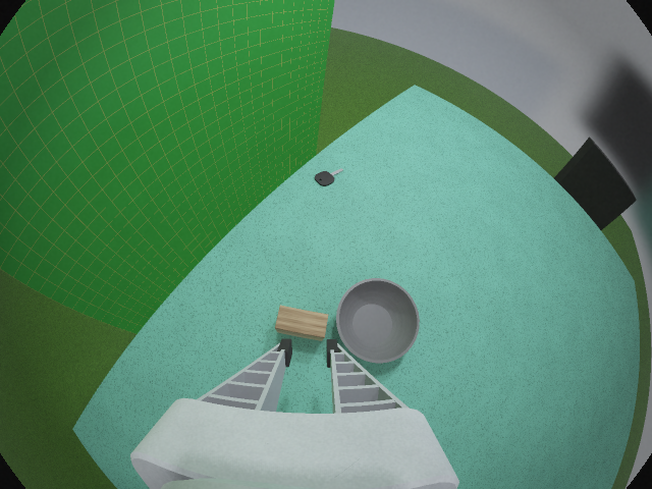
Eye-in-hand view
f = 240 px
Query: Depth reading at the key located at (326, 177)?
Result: 36.4 cm
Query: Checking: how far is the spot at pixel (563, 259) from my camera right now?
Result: 35.8 cm
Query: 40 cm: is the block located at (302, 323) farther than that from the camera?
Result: no
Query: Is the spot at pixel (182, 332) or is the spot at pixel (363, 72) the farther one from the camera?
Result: the spot at pixel (363, 72)
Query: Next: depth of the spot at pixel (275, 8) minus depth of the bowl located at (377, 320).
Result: 14.8 cm
